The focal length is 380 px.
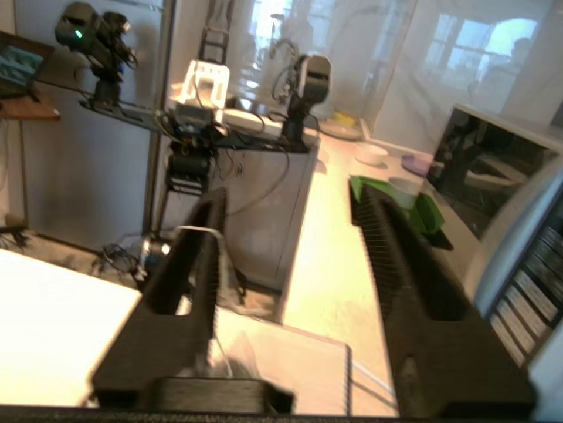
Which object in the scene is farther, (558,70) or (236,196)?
(236,196)

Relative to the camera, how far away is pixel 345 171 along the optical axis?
1.127m

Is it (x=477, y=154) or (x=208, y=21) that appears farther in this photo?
(x=208, y=21)

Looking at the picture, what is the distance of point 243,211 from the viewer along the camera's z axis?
158.2 centimetres

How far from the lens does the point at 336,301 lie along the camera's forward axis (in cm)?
54.9

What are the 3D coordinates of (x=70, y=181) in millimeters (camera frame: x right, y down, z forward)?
(-929, -130, 1627)

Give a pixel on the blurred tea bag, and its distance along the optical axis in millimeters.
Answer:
(240, 362), 219 millimeters

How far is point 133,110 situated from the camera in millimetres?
1232

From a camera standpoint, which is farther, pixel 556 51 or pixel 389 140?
pixel 389 140

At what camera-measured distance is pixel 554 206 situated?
382mm

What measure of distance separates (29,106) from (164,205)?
1.708ft

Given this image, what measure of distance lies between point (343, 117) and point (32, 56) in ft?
4.120

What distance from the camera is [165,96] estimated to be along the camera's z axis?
1495 millimetres

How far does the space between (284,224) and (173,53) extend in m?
0.801

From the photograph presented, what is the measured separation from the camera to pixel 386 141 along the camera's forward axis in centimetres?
142.6

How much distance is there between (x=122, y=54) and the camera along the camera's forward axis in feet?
4.032

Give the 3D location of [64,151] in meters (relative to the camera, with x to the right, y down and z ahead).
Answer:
(-0.923, -0.255, 1.571)

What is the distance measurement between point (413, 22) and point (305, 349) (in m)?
1.324
